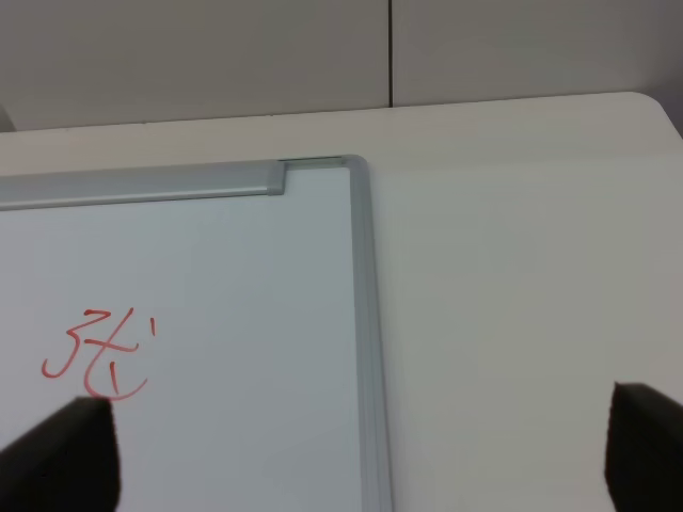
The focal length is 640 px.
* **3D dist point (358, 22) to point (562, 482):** 433 mm.
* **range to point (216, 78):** 645 mm.
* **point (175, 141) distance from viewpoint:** 655 mm.
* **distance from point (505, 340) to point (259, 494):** 192 mm.
